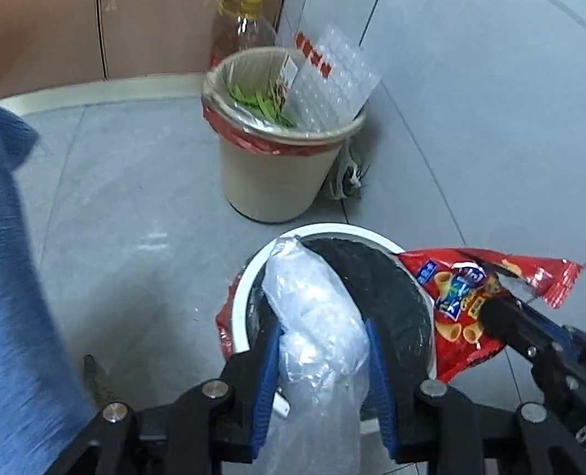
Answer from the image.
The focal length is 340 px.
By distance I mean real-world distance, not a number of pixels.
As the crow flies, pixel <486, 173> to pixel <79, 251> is 72 centimetres.
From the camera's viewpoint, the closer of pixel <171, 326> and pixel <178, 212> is pixel <171, 326>.
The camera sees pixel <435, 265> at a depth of 16 centimetres.
